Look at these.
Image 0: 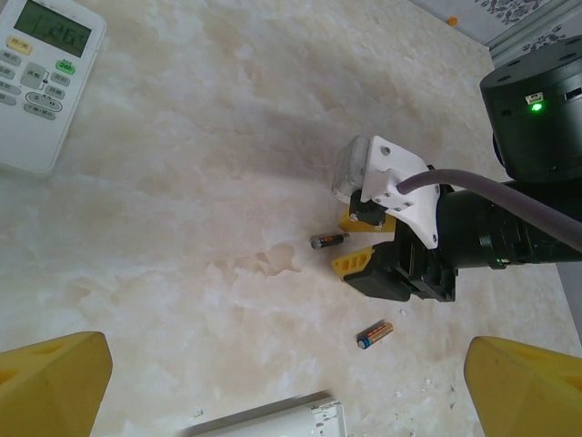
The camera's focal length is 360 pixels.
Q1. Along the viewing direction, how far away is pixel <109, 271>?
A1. around 22.9 cm

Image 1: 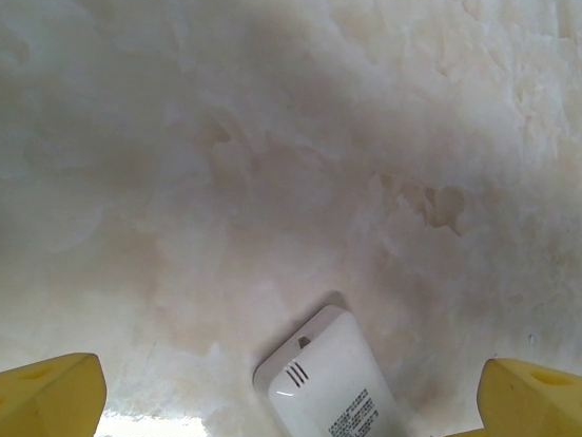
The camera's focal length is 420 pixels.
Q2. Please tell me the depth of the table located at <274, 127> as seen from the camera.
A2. around 17.3 cm

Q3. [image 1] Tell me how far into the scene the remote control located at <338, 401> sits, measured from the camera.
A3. around 18.0 cm

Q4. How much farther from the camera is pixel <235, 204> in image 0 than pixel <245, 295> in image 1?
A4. 12.6 cm

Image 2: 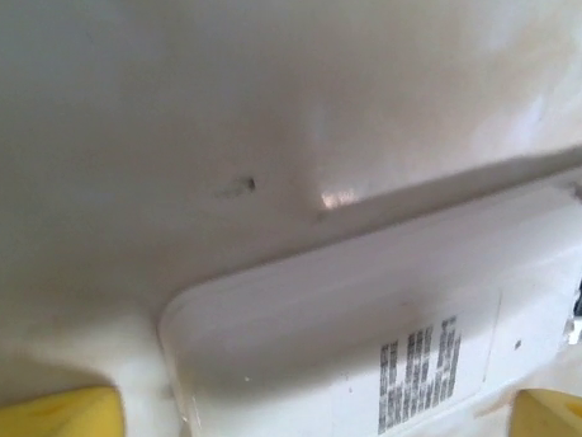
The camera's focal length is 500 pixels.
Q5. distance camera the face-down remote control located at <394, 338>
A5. around 9.4 cm

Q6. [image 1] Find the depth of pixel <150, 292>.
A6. around 14.7 cm

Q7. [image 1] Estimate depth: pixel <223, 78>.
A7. around 15.8 cm

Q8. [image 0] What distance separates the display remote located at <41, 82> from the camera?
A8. around 22.3 cm

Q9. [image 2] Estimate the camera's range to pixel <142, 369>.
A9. around 9.3 cm

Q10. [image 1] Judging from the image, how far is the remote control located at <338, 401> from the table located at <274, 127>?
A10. around 12.1 cm

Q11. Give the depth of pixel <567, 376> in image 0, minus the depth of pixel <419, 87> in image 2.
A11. -2.5 cm

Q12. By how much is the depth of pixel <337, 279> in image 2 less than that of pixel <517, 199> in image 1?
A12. 20.1 cm

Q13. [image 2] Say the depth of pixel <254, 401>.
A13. around 8.5 cm

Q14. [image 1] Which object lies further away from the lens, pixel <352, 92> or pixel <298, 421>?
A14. pixel <352, 92>

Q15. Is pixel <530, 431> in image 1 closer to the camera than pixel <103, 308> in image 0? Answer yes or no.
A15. yes

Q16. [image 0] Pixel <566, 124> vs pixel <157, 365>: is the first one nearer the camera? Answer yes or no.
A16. yes

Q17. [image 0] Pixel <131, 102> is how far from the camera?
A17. around 26.9 cm

